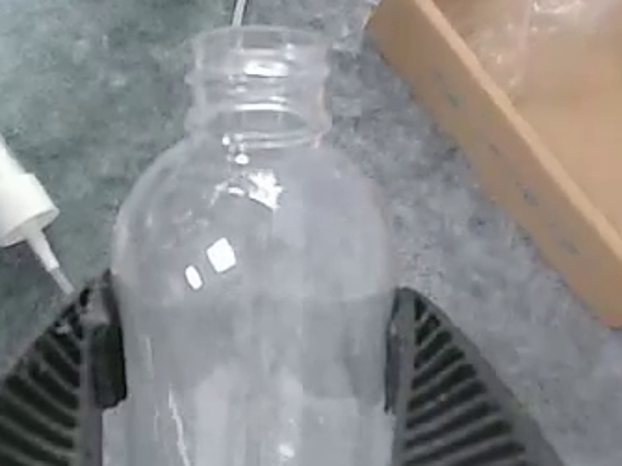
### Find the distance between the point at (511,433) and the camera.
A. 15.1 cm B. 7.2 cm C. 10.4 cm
C

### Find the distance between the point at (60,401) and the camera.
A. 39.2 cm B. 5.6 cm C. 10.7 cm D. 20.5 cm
C

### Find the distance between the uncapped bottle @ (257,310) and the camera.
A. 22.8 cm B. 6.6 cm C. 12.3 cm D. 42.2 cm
C

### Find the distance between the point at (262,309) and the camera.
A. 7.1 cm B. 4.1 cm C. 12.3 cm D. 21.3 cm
C

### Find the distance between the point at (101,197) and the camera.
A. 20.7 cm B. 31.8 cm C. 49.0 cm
B

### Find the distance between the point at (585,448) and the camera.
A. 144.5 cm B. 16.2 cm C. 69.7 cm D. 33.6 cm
D

